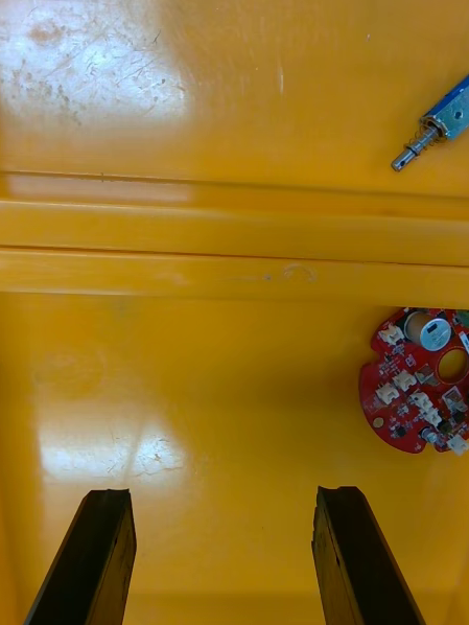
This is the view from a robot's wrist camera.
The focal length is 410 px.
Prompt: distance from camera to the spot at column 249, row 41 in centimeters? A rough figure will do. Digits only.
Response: 17

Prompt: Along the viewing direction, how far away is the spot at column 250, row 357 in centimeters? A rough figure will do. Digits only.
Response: 22

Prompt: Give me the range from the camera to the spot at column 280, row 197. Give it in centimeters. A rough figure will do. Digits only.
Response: 18

